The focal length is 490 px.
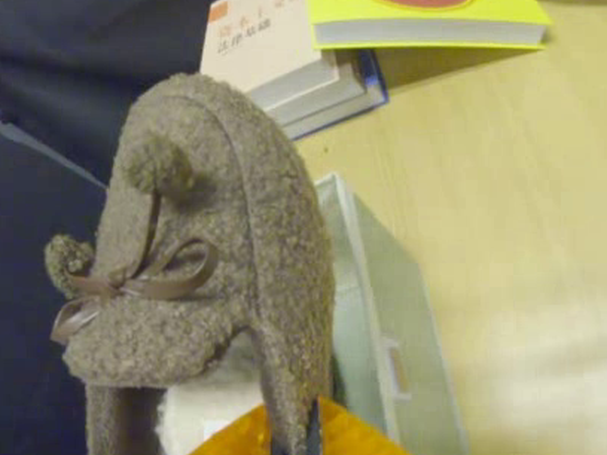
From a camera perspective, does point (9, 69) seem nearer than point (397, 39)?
No

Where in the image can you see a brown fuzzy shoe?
(201,263)

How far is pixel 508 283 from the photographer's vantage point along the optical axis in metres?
0.39

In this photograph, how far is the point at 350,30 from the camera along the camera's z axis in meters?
0.44

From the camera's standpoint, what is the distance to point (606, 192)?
37.0cm

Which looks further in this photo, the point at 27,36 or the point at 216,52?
the point at 27,36

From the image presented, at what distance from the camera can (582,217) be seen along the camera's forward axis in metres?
0.37

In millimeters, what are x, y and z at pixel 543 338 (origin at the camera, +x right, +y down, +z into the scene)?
(195, 103, 353)

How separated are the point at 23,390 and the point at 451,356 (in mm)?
838

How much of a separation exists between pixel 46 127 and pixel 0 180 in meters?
0.17

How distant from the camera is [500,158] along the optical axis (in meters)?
0.44

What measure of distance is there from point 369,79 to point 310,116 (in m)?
0.08

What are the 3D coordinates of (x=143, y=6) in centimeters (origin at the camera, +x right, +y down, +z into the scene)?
(-26.2, -41.8, 69.9)

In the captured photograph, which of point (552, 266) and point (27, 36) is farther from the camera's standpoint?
point (27, 36)

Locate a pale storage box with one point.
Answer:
(397, 338)

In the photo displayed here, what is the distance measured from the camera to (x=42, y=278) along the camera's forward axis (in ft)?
2.91

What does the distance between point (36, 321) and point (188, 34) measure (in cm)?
69.4

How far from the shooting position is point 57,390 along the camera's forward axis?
33.67 inches

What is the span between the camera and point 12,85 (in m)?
0.81
